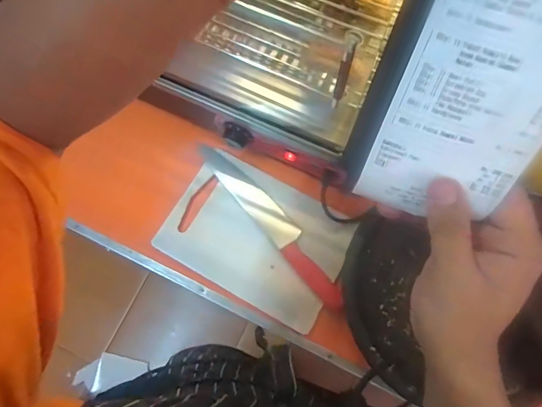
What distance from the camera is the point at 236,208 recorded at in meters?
0.71

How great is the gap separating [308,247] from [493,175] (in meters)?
0.47

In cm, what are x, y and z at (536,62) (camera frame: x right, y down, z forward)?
(11.8, -6.3, 18.4)

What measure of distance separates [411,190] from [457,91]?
0.06m

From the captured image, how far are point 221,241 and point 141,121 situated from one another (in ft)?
0.86

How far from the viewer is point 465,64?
0.628 feet

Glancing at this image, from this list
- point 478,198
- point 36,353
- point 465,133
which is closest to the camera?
point 465,133

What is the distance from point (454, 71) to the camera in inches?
7.66

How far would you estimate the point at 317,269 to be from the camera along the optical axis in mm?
677

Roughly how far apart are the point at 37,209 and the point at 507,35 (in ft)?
0.84

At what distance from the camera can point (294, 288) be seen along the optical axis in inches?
26.17

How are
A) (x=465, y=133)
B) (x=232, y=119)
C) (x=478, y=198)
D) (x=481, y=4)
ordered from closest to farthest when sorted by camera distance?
1. (x=481, y=4)
2. (x=465, y=133)
3. (x=478, y=198)
4. (x=232, y=119)

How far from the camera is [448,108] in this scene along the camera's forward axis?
204mm

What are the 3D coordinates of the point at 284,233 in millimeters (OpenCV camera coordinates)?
(23, 50, 695)

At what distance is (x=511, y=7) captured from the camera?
0.575ft

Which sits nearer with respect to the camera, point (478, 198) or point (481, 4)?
point (481, 4)

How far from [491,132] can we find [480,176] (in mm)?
28

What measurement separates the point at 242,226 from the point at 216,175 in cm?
10.3

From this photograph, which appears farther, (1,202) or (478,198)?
(478,198)

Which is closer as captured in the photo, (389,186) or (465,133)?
(465,133)

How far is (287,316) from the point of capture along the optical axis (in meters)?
0.65

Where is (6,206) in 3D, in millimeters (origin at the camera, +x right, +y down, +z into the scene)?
(-136, 2, 214)

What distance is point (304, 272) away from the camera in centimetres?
68.1
